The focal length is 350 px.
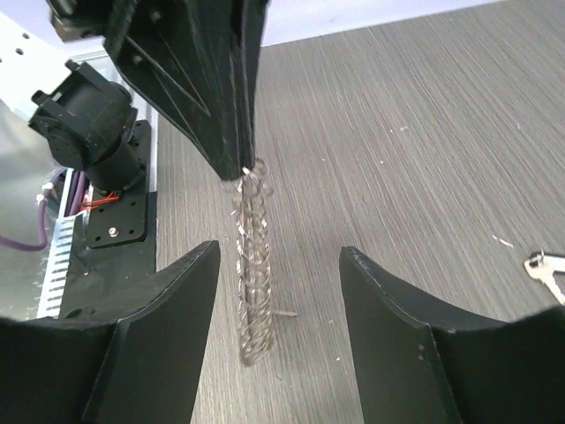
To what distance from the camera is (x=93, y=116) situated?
337 mm

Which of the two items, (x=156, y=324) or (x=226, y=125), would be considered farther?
(x=226, y=125)

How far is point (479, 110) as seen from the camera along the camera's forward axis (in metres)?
0.461

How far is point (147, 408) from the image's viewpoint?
0.078 metres

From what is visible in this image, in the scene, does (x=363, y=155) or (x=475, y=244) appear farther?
(x=363, y=155)

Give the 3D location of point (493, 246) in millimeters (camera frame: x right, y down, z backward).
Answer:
(220, 37, -359)

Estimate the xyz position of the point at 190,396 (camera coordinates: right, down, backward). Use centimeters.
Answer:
(-2.9, 5.7, -10.6)

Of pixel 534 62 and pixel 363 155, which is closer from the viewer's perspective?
pixel 363 155

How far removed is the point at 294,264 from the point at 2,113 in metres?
0.544

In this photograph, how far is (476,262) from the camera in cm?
35.2

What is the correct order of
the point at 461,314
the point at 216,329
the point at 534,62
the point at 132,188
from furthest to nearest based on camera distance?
1. the point at 534,62
2. the point at 132,188
3. the point at 216,329
4. the point at 461,314

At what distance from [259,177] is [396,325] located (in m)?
0.126

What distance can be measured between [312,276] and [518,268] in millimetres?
208

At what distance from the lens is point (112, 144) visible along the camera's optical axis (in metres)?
0.371

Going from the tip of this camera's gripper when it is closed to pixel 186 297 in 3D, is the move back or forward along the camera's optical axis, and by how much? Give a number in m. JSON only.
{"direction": "back", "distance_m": 0.049}

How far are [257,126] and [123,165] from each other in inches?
7.20

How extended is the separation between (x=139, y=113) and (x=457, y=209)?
458 mm

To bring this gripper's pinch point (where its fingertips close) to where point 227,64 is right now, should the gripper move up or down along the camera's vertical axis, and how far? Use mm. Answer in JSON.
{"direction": "up", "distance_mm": 80}

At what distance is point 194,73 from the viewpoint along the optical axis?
15.4 centimetres

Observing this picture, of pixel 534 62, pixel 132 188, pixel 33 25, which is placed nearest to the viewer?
pixel 132 188

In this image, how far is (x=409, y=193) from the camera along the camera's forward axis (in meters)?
0.403

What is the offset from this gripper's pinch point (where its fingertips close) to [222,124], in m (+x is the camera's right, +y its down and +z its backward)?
(-0.026, -0.058, -0.010)

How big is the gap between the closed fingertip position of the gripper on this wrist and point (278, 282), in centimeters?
21.9

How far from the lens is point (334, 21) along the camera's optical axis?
1.981ft

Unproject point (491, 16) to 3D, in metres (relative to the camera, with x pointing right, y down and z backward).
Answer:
(0.345, -0.325, -0.569)

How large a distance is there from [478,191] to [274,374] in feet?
0.991

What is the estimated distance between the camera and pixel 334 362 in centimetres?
31.5
